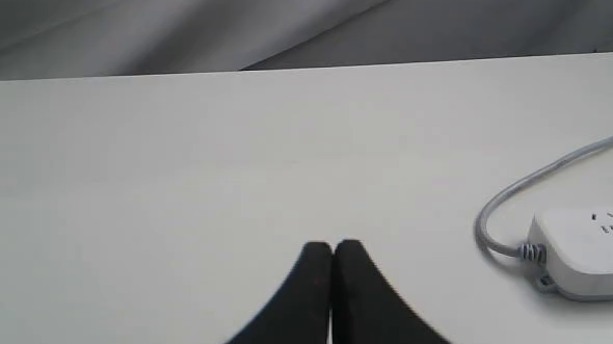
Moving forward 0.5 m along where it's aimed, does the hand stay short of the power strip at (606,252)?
Nope.
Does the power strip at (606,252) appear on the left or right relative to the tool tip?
right
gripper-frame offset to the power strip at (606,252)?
Right: 0.182 m, down: 0.105 m and forward: 0.201 m.
